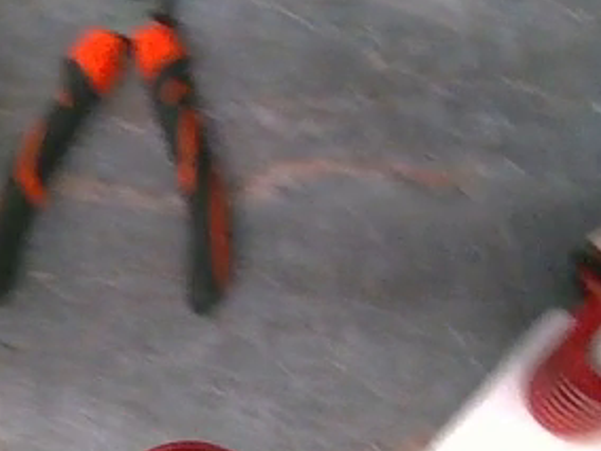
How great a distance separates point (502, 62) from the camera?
1.088 ft

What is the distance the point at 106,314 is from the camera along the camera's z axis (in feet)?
0.980

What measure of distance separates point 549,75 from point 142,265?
16.7 cm

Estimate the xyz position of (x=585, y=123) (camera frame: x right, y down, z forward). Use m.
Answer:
(0.101, -0.036, 0.321)

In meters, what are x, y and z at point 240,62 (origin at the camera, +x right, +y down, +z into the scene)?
(-0.025, -0.066, 0.337)

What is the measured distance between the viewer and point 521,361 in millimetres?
286

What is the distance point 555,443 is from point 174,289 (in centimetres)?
13.6

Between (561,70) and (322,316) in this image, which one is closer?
(322,316)

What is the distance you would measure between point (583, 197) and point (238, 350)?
0.132m

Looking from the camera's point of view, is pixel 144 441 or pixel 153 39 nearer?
pixel 144 441

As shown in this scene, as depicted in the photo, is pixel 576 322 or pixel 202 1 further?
pixel 202 1

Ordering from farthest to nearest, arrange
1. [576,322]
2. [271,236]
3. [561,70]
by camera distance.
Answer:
[561,70] > [271,236] > [576,322]

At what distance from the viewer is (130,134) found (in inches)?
12.87

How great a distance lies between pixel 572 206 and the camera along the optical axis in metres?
0.309

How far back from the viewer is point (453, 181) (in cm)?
31.5

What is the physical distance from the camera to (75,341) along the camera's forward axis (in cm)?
29.5

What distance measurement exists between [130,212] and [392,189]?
0.324 feet

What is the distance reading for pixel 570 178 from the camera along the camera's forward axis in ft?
1.028

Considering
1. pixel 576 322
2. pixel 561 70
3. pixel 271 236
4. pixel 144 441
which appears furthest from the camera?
pixel 561 70

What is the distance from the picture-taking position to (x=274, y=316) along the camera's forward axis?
29.7cm

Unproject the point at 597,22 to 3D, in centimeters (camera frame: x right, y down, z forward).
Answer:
(10.9, -7.6, 33.6)

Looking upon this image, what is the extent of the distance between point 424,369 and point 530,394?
0.038 m

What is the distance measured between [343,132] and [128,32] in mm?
94
